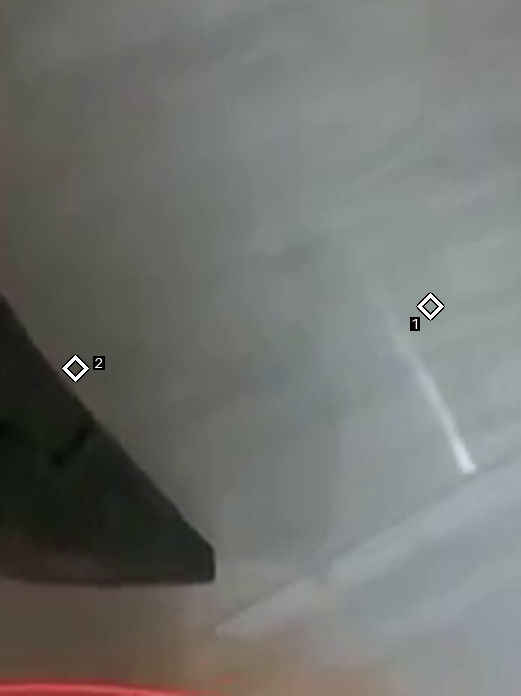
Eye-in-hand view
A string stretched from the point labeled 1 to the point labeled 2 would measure 38 millimeters.
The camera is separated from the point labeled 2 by 106 millimeters.
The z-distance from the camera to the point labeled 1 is 105 millimeters.
